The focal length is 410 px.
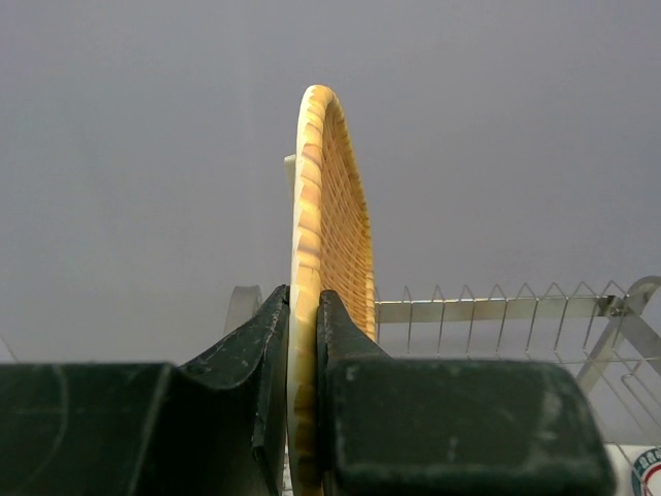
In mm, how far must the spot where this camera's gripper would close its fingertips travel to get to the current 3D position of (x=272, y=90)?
297

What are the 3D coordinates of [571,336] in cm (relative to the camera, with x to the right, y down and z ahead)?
(33.3, 11.3, 53.7)

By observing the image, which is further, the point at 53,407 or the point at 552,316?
the point at 552,316

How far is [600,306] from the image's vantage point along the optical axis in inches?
16.54

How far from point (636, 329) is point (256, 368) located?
0.451m

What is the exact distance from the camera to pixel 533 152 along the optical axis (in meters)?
0.417

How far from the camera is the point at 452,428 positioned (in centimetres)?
3.1

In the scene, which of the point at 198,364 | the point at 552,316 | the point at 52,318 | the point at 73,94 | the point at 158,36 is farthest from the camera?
the point at 52,318

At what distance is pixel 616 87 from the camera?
1.243ft

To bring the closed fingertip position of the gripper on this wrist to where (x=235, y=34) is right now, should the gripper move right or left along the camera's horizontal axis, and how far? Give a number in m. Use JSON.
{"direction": "left", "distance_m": 0.072}

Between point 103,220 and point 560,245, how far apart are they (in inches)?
21.15

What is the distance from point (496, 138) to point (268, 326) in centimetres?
38.5

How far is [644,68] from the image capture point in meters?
0.370

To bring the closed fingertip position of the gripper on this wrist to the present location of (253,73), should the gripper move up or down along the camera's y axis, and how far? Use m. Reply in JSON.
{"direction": "up", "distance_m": 0.184}

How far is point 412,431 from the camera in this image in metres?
0.031

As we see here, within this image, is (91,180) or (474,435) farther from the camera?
(91,180)

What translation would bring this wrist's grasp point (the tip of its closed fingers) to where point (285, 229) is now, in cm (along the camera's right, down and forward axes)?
(-3.8, -4.2, 32.6)

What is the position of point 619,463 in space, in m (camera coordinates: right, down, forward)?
(0.462, 0.330, 0.626)

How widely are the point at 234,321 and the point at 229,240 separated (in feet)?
0.632

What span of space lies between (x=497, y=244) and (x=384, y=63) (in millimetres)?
246

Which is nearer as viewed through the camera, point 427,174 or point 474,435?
point 474,435

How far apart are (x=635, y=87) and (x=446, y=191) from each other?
0.637 feet

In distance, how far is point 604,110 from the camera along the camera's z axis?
39.1 cm

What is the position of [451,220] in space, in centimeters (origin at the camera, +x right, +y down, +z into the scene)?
(14.7, -3.6, 46.2)

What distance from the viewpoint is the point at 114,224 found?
0.472 m

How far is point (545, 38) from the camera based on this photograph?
1.177 ft

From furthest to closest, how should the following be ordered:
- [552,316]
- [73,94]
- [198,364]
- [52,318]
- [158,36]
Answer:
[52,318]
[552,316]
[73,94]
[158,36]
[198,364]
